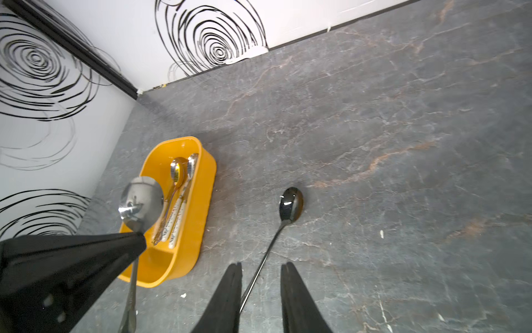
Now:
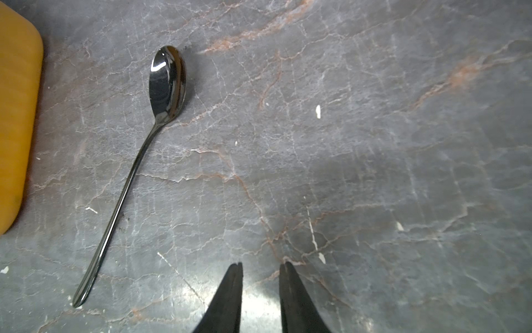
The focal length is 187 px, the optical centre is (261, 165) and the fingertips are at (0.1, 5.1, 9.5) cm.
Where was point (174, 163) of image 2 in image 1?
[292, 248]
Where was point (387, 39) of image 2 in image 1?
[422, 198]
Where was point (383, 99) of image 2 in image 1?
[422, 234]
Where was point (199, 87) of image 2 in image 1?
[307, 206]
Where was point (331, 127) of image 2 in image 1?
[390, 245]
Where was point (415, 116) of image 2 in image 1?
[444, 248]
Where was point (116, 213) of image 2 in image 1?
[257, 274]
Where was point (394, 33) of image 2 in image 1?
[426, 196]
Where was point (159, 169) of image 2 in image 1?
[282, 250]
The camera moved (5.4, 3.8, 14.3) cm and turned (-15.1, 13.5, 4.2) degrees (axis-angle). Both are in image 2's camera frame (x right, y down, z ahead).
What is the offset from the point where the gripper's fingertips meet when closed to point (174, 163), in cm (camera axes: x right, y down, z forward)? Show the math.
Same point in image 1: (292, 248)
Lens distortion: small
Corrected for the turn = (292, 248) rotated by (15.1, -13.5, -4.2) degrees = (251, 193)
Disparity in x = 251 - 174 = 77 px
Pixels from centre = 251 - 261 = -10 px
Depth = (focal length * move right - pixels from centre * move ahead) / disparity = (187 * 5.4 - (-10) * 14.3) / 77 = (1009.8 - (-143)) / 77 = 1152.8 / 77 = 15.0 cm
Right of the camera = (x - centre x) * depth / focal length = (174 - 261) * 15.0 / 187 = -7.0 cm
Down from the camera = (y - centre y) * depth / focal length = (163 - 165) * 15.0 / 187 = -0.2 cm
From the fingertips = (right, down, depth) - fingertips = (-7.0, -0.2, 15.0) - (0.1, 5.1, 9.5) = (-7.1, -5.3, 5.5) cm
If I closed now, would that point be between the fingertips? no
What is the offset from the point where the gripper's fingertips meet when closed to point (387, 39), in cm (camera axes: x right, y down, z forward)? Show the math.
Same point in image 1: (422, 198)
Lens distortion: small, but non-square pixels can throw off triangulation
Depth by eye ~ 12.5 cm
Right of the camera ~ 8.5 cm
Down from the camera ~ -7.9 cm
From the fingertips = (right, down, depth) - fingertips = (8.5, -7.9, 12.5) - (0.1, 5.1, 9.5) = (8.4, -13.0, 3.0) cm
If I closed now, would that point be between the fingertips? no
